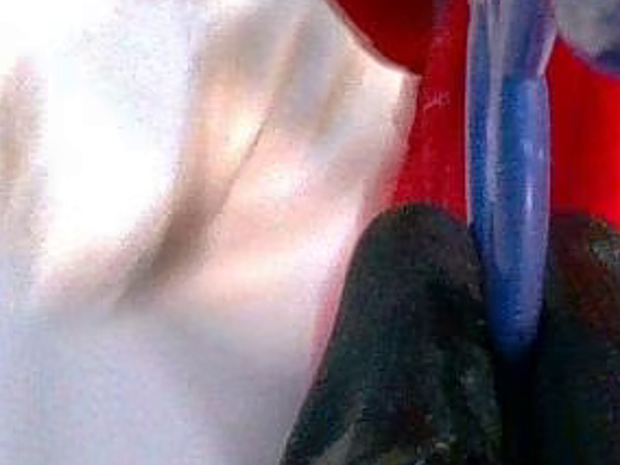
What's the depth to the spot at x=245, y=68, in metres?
0.268 metres
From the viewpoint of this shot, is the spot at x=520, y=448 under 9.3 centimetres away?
yes
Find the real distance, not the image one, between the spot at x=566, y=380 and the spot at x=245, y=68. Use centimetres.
21.5 centimetres
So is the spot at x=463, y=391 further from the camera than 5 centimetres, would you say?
yes
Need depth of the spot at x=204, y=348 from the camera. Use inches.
10.2 inches
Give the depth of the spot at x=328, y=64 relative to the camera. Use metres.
0.286 metres
